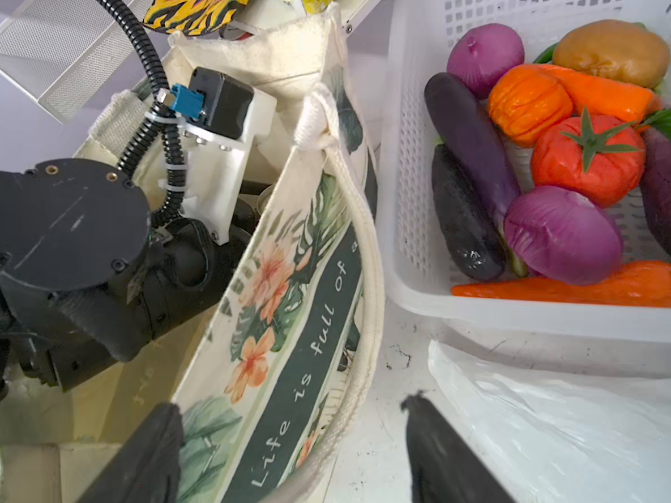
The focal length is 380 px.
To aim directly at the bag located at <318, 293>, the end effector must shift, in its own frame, down.
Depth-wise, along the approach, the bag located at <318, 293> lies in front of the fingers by 8 centimeters.
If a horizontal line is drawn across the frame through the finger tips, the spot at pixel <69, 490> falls below it.
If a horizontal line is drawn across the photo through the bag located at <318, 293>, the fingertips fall below it.
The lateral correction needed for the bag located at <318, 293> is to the right.
